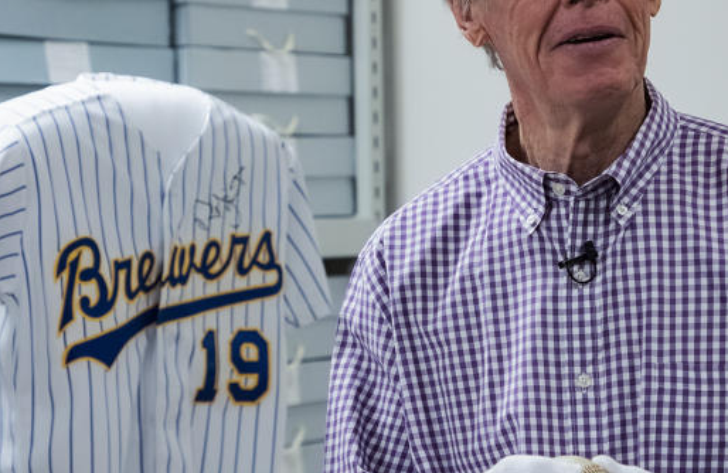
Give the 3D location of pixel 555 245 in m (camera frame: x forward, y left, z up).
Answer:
(1.32, -0.17, -0.01)

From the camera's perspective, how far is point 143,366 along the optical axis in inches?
70.9

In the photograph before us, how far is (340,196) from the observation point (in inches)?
105

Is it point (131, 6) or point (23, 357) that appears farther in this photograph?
point (131, 6)

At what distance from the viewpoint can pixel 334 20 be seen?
2.64 metres

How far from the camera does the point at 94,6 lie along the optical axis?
222 cm

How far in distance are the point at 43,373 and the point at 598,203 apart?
0.69 m

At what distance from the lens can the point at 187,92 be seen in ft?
6.15

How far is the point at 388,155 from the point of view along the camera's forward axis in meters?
2.81

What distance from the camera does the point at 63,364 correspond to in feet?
5.49

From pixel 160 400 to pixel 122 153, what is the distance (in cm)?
30

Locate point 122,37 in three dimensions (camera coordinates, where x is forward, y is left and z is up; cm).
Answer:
(226, 37, 31)

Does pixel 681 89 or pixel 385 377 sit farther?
pixel 681 89

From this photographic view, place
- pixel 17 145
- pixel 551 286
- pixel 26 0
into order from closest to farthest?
pixel 551 286 < pixel 17 145 < pixel 26 0

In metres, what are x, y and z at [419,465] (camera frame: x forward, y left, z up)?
(1.36, -0.05, -0.21)

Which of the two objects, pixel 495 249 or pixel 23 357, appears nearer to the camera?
pixel 495 249

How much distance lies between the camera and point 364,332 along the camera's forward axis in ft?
4.63

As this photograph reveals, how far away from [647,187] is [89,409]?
0.73 meters

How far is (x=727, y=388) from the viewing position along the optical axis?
1.25 m

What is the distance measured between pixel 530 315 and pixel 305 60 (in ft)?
4.35

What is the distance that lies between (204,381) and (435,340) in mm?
563

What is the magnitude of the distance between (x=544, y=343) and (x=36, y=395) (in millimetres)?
645

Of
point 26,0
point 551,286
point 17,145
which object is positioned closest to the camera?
point 551,286
